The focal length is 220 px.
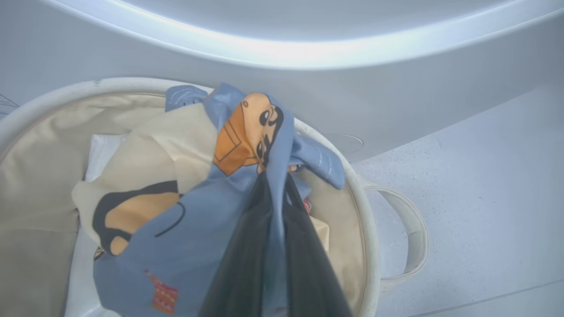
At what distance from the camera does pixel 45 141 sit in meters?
0.176

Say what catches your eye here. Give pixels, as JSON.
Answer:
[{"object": "blue clothes", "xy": [198, 237]}, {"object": "basket", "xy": [365, 211]}]

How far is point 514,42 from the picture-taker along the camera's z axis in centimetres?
13.9

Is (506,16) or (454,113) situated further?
(454,113)

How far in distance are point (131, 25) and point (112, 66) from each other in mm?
45

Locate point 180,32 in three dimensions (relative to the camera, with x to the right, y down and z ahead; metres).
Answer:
(-0.071, -0.087, 0.155)

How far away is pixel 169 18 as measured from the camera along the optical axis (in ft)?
0.490

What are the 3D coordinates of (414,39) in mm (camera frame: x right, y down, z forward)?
(98, -83, 154)

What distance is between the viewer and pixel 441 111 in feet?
0.723

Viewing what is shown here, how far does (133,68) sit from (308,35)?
0.140m

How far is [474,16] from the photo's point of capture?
13.8 cm

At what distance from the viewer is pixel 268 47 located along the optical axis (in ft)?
0.542

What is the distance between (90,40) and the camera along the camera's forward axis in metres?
0.149

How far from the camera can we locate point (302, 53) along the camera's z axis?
166 mm

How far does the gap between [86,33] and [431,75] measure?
0.259 m

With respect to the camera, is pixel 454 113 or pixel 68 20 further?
pixel 454 113

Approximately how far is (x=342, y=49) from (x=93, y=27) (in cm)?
17.7
